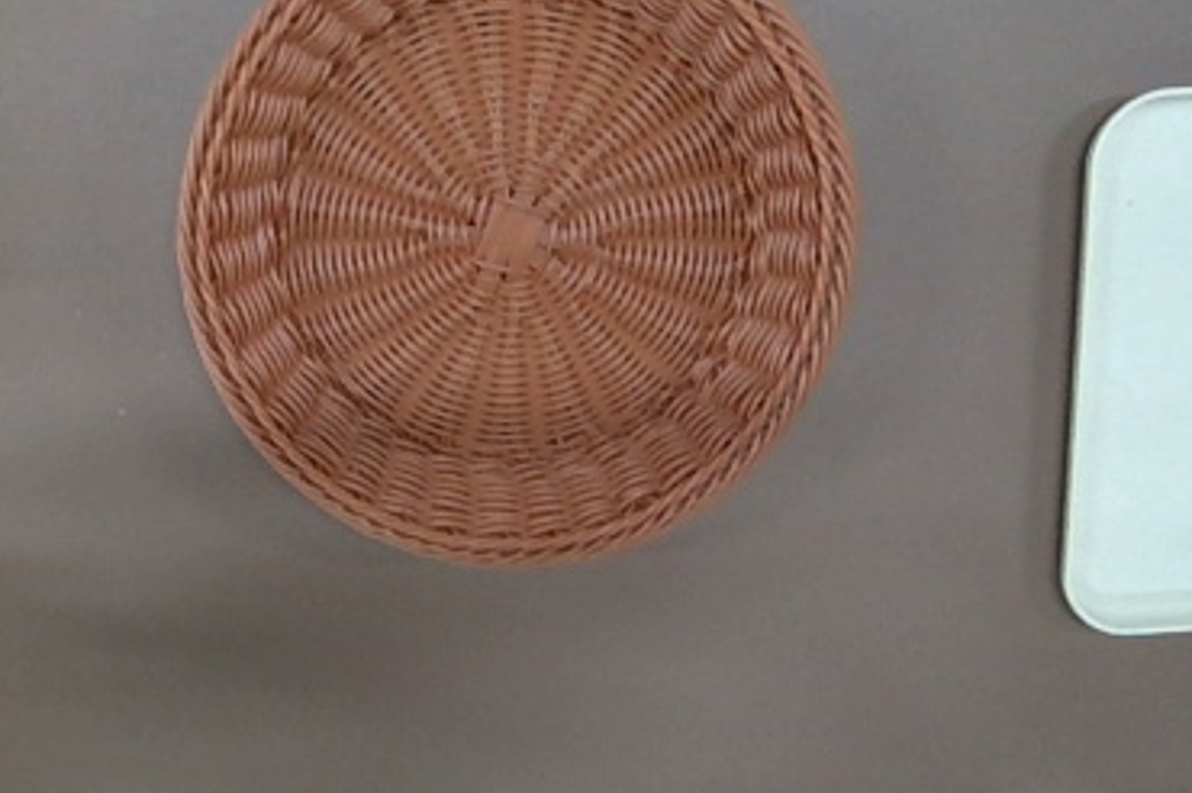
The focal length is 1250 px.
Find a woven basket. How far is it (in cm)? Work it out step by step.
Position in the image: (520, 198)
Endpoints: (182, 224), (852, 224)
Span in the image = 852 - 182 = 670 px
Real span ~ 28.8 cm
Distance = focal length * real span / span in the image = 1250 * 28.8 / 670 = 53.7 cm
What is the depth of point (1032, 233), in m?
0.586
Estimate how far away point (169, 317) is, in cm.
60.9
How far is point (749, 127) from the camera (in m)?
0.552
